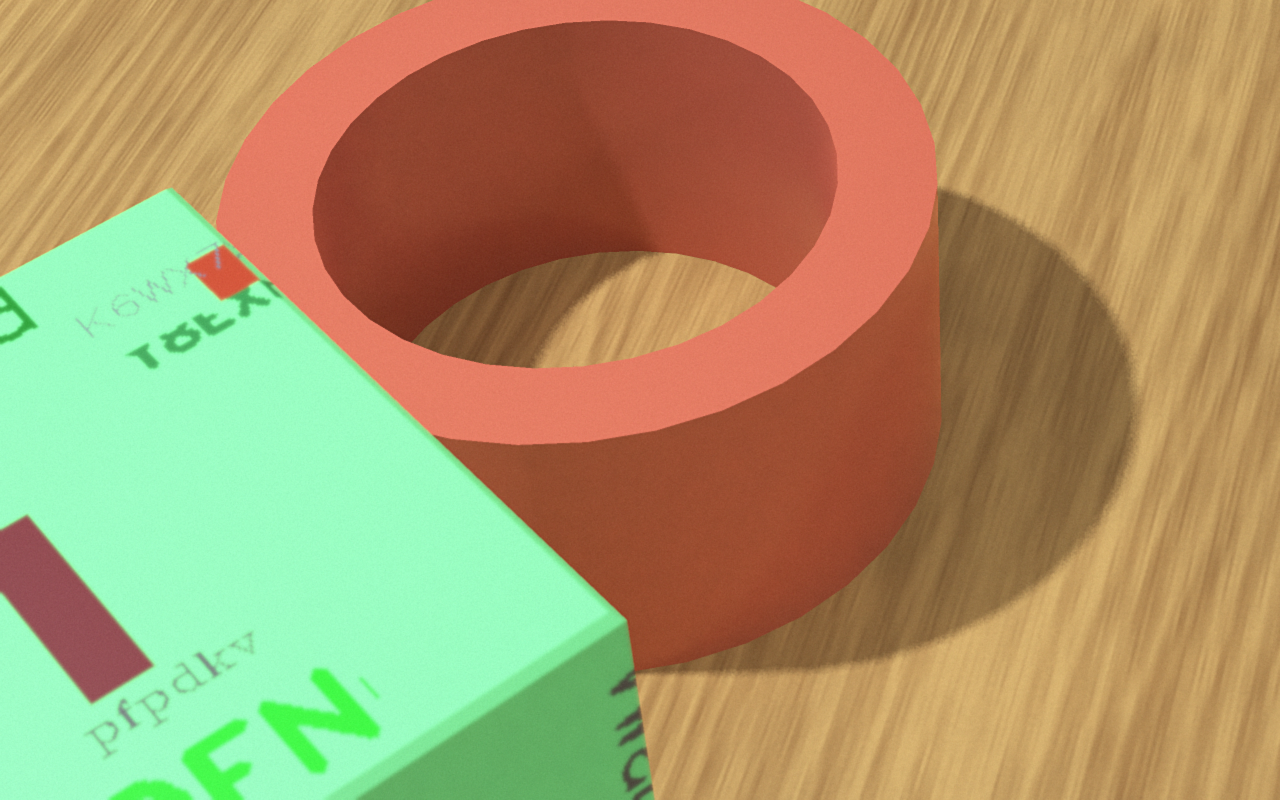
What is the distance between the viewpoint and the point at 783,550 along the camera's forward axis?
35.5 cm

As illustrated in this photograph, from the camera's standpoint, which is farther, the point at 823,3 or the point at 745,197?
the point at 823,3

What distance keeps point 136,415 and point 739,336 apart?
16.1cm

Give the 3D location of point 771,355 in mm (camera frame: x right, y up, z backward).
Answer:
(17, 6, -337)

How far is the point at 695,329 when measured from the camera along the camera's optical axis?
1.349 ft

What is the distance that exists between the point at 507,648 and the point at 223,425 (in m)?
0.031

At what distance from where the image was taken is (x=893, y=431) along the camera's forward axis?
1.185 feet

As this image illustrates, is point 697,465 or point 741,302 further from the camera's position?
point 741,302

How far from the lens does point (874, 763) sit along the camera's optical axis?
1.141ft

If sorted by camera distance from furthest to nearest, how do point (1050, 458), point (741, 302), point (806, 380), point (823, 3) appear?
point (823, 3) > point (741, 302) > point (1050, 458) > point (806, 380)

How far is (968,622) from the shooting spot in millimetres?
363

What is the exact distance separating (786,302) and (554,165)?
0.263 feet

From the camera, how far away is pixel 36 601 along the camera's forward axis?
176mm

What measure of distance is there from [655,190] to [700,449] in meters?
0.091

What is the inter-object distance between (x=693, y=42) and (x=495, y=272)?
0.187ft

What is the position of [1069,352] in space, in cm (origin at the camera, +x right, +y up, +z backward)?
(6.8, 0.7, -39.9)

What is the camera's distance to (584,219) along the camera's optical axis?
42.1cm

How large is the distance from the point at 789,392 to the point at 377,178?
88 millimetres

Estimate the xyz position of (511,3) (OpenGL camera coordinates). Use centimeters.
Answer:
(-2.0, 6.2, -39.7)

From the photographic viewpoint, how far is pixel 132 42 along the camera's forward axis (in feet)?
1.578

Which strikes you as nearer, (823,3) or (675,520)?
(675,520)

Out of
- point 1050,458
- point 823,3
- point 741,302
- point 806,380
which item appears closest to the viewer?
point 806,380

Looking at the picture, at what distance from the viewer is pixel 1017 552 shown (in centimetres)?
37.2
